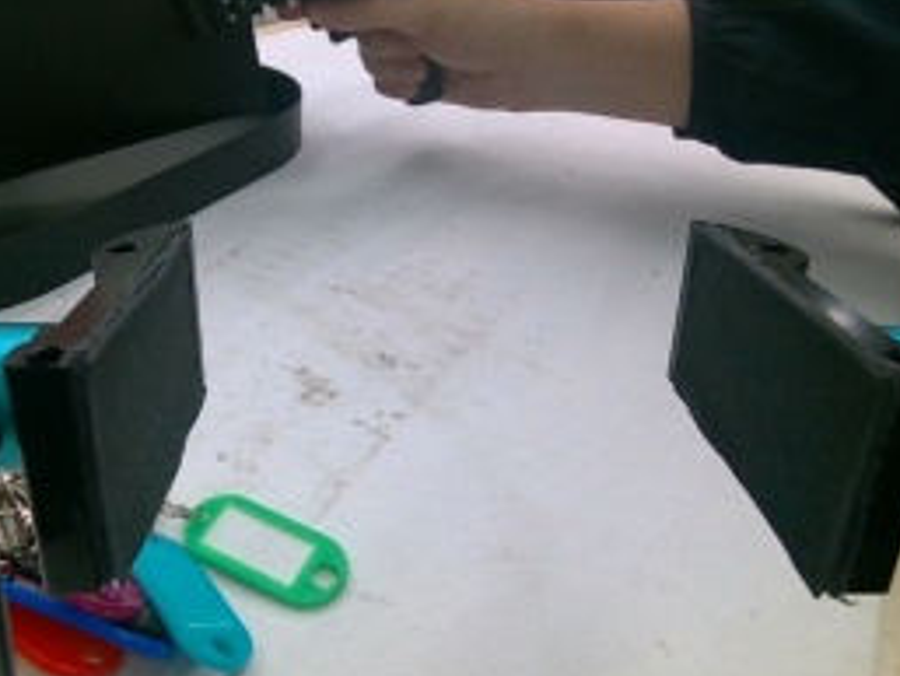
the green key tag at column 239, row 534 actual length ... 47 mm.
